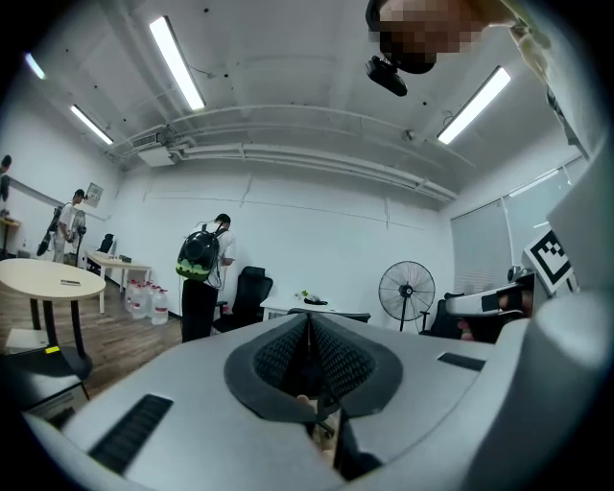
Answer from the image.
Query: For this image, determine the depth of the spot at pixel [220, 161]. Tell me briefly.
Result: About 9.1 ft from the camera.
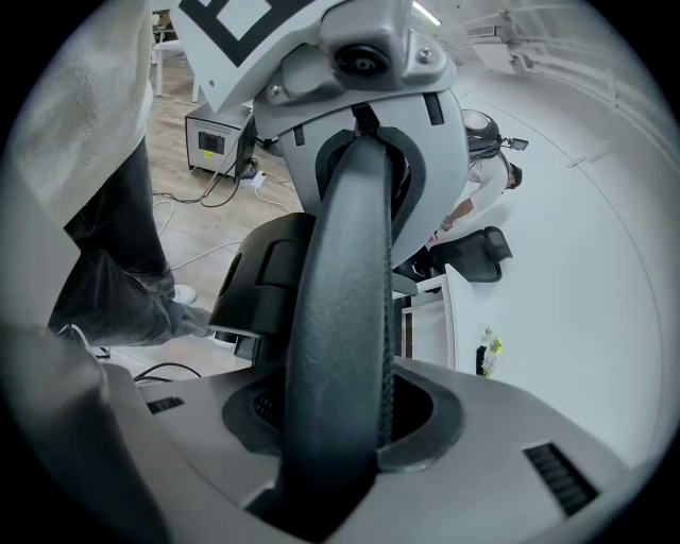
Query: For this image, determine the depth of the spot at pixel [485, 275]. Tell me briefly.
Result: About 3.7 ft from the camera.
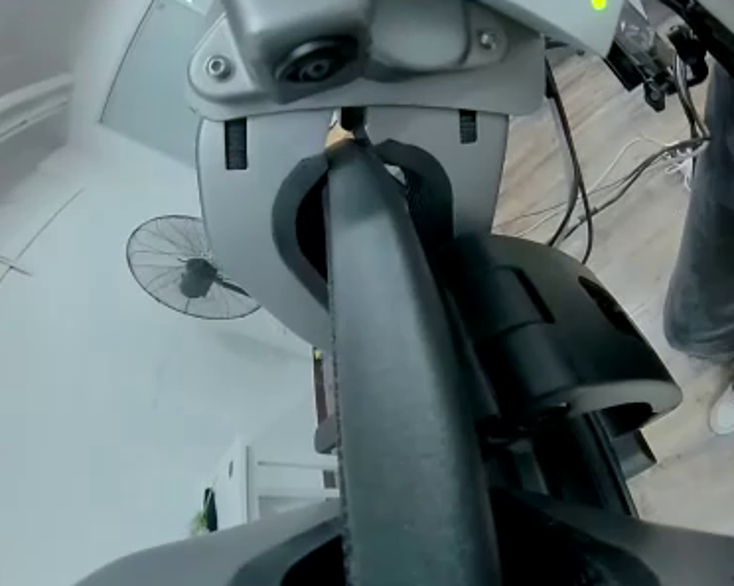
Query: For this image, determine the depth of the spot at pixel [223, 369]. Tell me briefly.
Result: About 6.9 ft from the camera.
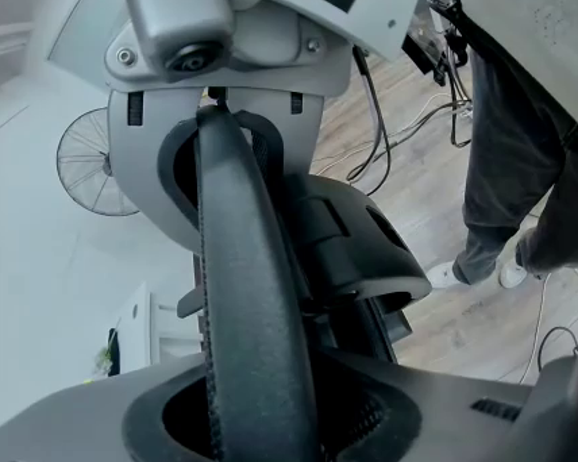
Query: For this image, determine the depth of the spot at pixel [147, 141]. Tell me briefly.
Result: About 0.3 ft from the camera.
